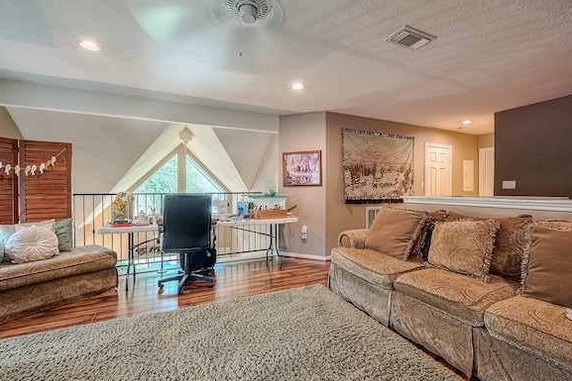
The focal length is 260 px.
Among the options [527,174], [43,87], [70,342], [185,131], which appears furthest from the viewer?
[185,131]

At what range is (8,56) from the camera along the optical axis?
2392 millimetres

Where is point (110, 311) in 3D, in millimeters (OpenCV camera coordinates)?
(-1692, 1162, 2487)

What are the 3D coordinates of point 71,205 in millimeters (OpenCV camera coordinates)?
(-2923, 199, 3508)

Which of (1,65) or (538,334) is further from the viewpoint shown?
(1,65)

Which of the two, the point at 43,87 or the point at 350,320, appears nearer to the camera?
the point at 350,320

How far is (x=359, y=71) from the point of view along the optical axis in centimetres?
275

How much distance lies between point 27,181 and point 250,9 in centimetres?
344

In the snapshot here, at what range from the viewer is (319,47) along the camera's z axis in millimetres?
2239

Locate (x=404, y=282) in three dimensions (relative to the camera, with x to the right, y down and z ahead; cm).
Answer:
(90, 70, 199)

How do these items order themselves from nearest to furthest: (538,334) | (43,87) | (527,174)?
(538,334)
(43,87)
(527,174)

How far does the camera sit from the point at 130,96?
11.6ft

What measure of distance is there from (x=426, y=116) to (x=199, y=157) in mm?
5053

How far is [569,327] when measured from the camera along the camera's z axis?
4.17 feet

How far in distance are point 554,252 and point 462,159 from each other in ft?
16.2

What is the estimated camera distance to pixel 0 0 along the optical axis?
1.65m

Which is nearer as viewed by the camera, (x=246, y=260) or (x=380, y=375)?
(x=380, y=375)

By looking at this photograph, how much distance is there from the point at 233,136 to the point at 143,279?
2.81 metres

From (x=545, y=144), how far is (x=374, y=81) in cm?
283

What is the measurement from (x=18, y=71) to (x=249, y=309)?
3484mm

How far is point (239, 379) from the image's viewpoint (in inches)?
60.8

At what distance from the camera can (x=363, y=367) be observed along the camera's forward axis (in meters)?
1.65

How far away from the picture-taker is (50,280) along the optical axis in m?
2.43
